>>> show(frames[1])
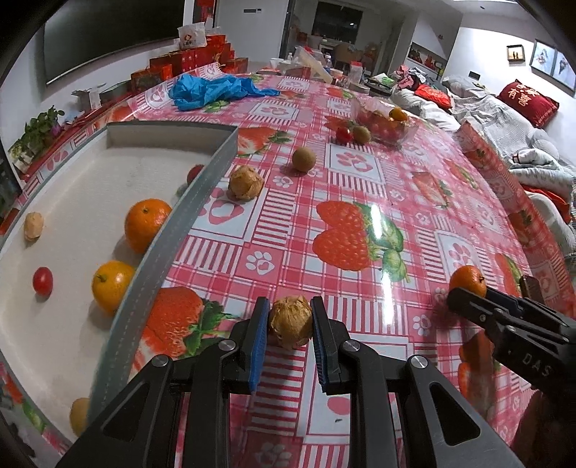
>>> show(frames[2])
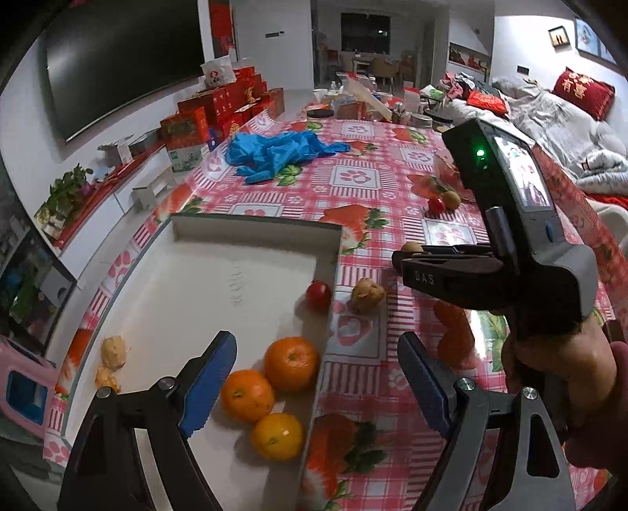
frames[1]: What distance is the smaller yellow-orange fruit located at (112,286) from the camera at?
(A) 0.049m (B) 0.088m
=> B
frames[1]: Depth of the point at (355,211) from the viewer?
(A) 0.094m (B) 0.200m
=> B
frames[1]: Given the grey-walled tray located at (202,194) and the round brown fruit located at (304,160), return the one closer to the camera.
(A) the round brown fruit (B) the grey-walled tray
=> B
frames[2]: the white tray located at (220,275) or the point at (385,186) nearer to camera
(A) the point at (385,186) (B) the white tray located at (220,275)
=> B
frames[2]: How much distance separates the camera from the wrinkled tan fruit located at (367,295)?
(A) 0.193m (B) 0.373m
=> A
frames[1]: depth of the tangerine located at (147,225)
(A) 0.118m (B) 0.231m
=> A
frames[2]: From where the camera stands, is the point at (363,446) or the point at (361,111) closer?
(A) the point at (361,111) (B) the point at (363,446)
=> B
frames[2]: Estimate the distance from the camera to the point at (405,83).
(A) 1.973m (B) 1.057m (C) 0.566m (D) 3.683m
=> D
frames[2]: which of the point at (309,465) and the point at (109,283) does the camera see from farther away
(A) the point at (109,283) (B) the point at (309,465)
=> A
